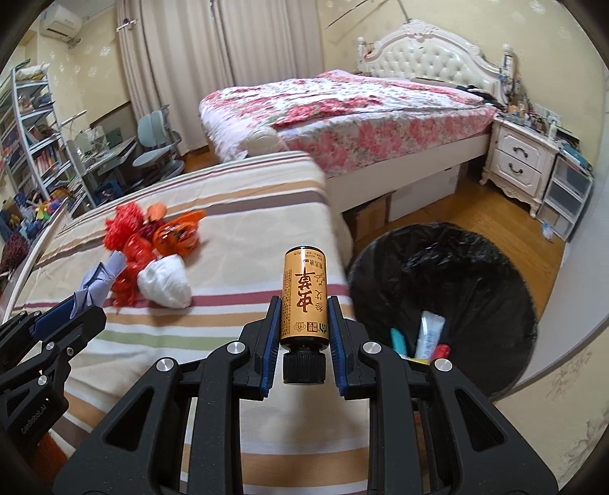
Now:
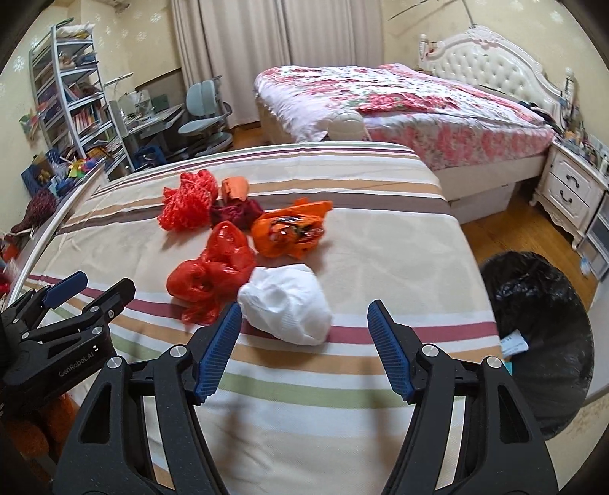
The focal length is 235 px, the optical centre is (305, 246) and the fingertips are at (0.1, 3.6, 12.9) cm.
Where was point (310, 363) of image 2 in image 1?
[180, 320]
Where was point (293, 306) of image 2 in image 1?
[159, 278]
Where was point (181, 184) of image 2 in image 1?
[116, 215]
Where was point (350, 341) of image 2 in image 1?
[206, 304]
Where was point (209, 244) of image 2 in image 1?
[125, 251]
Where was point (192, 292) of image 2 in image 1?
[117, 284]
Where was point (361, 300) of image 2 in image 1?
[220, 277]
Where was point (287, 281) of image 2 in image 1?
[160, 264]
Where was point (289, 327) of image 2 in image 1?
[158, 292]
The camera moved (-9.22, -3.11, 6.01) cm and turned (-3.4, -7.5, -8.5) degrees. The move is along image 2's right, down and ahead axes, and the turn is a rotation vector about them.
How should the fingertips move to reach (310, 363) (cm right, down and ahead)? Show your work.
In image 1: (180, 320)
Lens distortion: too large to triangulate
Depth ≈ 12.7 cm
Right of the camera ≈ 0.3 cm
Down from the camera ≈ 6.9 cm
From the fingertips = (right, down, depth) − fingertips = (0.3, 6.9, 12.7) − (0.1, 3.6, 12.9) = (0.2, 3.3, -0.2) cm
Between the fingers? no
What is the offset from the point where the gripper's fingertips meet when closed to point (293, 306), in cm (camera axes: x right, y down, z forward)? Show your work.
In image 1: (159, 278)
Lens distortion: too large to triangulate
Depth ≈ 11.9 cm
Right of the camera = (x − centre x) × depth ÷ focal length = (293 − 305) × 11.9 ÷ 235 = -0.6 cm
Down from the camera = (y − centre y) × depth ÷ focal length = (306 − 246) × 11.9 ÷ 235 = 3.0 cm
From the fingertips = (right, down, depth) − fingertips = (-0.6, 3.0, 11.9) − (0.1, 3.6, 12.9) = (-0.7, -0.6, -1.0) cm
Between the fingers? yes
